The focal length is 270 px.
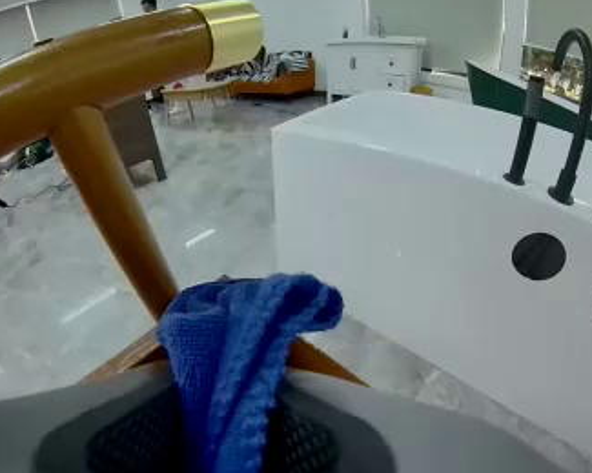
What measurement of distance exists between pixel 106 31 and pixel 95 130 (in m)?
0.034

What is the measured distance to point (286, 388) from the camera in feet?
0.259

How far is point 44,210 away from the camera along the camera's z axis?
1.508 metres

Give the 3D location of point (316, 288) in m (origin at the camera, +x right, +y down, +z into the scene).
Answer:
(0.007, 0.017, 0.094)

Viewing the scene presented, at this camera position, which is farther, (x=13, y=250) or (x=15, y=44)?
(x=15, y=44)

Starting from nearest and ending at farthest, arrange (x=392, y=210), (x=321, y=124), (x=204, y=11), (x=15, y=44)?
(x=204, y=11)
(x=392, y=210)
(x=321, y=124)
(x=15, y=44)

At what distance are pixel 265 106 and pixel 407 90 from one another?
1.708 meters

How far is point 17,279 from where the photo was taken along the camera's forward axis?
0.971 m

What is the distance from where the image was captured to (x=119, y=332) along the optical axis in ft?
2.723

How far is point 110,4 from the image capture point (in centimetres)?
306.5

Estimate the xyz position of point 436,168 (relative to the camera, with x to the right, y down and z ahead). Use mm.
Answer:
(286, -133, 549)

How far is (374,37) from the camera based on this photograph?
262.3 cm

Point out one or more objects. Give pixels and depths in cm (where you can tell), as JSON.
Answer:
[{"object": "blue cloth", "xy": [235, 368], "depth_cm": 7.4}, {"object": "white bathtub", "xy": [500, 259]}, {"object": "round wooden rail", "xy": [10, 139], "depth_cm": 4.9}]

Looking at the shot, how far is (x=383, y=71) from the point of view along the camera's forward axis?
8.907 ft

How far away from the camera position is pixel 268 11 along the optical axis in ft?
10.643

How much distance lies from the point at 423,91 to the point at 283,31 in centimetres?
202.1

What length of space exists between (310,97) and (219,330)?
4084 mm

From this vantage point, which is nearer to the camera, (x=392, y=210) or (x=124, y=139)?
(x=392, y=210)
